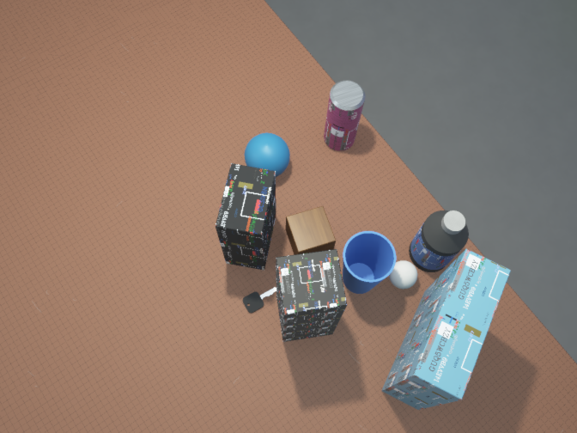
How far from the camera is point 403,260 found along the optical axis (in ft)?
2.81

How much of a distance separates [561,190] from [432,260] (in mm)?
1011

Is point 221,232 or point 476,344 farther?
point 221,232

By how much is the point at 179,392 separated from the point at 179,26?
638 millimetres

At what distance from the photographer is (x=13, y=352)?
2.717 ft

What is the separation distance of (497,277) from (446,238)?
0.13m

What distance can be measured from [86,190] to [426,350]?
589 millimetres

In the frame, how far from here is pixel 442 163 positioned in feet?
5.46

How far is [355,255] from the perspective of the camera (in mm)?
849

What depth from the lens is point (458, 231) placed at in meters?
0.76

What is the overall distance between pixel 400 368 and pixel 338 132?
0.37 metres

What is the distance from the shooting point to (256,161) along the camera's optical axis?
0.88 meters

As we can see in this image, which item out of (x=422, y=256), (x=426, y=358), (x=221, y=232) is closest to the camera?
(x=426, y=358)

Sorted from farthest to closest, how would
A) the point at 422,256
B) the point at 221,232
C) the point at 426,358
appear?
the point at 422,256, the point at 221,232, the point at 426,358

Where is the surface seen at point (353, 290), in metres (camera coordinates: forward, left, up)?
(0.853, -0.098, -0.112)

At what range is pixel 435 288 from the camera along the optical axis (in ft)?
2.52

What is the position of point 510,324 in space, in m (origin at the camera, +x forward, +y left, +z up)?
(0.852, -0.338, -0.164)

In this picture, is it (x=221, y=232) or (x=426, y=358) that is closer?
(x=426, y=358)

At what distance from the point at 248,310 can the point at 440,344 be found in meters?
0.32

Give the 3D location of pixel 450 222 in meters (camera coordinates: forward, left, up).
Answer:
(0.762, -0.219, -0.008)

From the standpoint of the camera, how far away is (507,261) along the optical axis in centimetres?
155.5

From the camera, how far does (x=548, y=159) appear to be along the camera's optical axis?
5.494 feet

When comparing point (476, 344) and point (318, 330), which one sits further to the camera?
point (318, 330)
